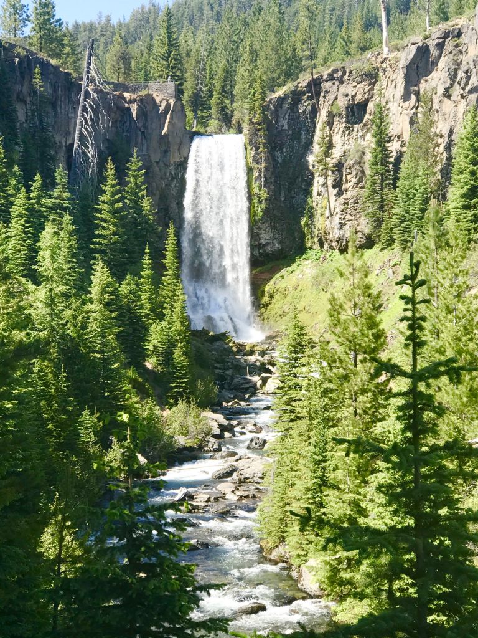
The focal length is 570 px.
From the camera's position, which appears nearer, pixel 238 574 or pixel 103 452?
pixel 238 574

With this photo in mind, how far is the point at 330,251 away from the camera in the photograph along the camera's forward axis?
75312mm

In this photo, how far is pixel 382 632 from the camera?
709 cm

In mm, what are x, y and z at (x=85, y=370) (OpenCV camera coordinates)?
(-9603, 3214, 35594)

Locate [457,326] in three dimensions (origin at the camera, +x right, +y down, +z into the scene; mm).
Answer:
(10063, 329, 26156)

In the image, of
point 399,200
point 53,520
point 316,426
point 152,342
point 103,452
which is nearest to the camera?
point 53,520

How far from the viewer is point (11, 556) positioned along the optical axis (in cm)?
1134

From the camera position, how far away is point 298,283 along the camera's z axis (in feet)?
243

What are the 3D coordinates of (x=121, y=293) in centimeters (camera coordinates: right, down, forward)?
(-1033, -226, 4981)

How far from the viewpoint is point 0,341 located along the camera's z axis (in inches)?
517

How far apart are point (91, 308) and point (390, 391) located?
25.0 meters

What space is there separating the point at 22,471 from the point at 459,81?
210 ft

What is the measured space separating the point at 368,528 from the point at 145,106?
262ft

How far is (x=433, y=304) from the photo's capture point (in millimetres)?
29500

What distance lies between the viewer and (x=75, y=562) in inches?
499

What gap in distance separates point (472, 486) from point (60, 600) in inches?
584

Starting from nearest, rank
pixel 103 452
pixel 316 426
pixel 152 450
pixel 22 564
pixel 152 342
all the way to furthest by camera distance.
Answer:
pixel 22 564 → pixel 316 426 → pixel 103 452 → pixel 152 450 → pixel 152 342

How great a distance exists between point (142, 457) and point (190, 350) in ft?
50.0

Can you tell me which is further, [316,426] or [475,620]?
[316,426]

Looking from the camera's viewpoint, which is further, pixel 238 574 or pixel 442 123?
pixel 442 123

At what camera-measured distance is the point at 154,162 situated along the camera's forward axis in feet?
260

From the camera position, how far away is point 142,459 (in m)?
33.9

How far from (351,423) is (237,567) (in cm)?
803
